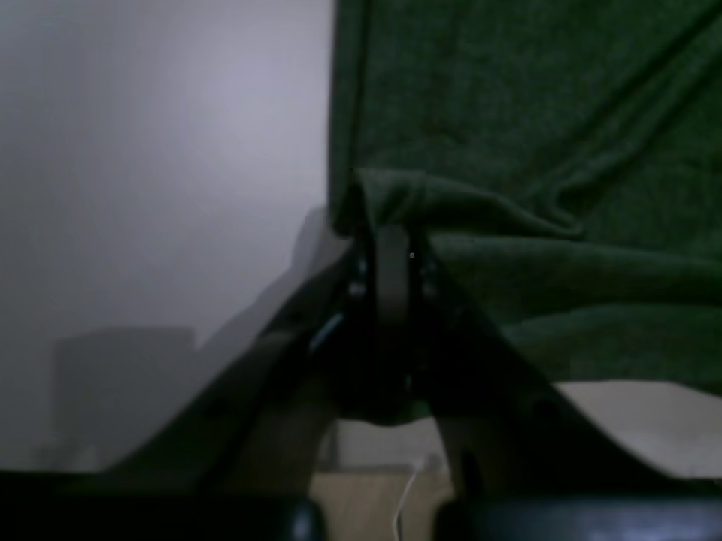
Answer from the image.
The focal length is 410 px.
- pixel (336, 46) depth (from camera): 5.8 in.
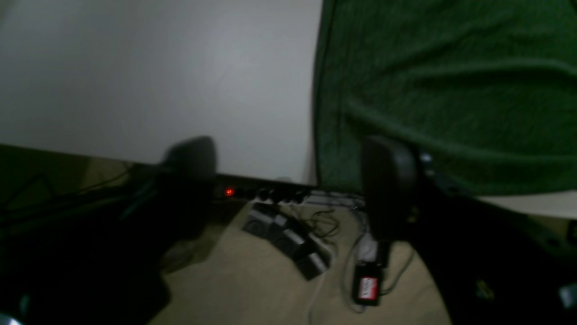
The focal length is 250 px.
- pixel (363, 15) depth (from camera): 7.3 in.
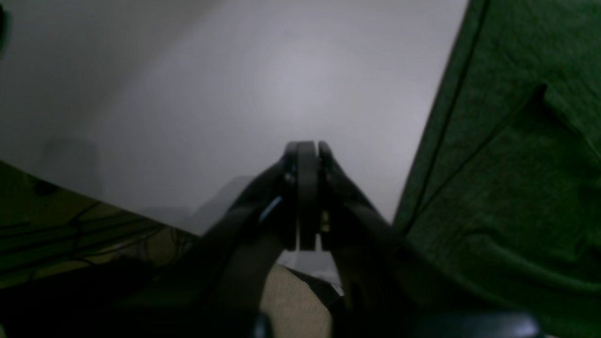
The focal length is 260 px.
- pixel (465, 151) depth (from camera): 7.4 in.
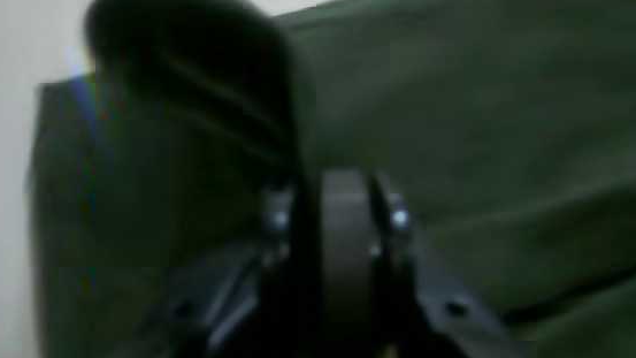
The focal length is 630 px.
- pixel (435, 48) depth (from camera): 8.2 in.
